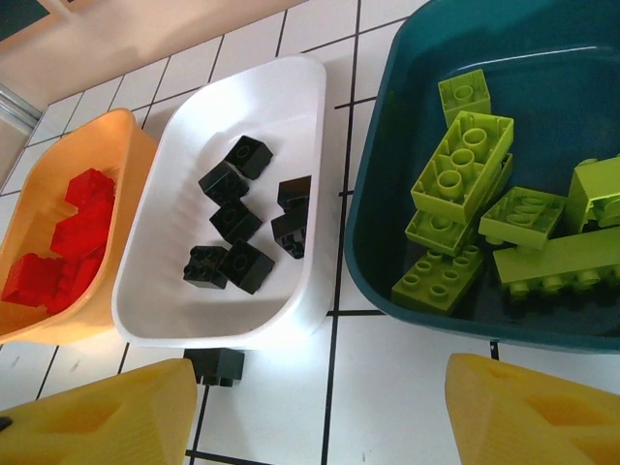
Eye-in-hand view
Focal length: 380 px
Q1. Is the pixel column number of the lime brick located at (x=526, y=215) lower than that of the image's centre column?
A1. no

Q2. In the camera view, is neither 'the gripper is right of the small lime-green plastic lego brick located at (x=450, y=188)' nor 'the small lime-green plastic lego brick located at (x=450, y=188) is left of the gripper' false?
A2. no

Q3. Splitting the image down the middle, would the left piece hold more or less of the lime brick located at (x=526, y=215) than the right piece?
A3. less

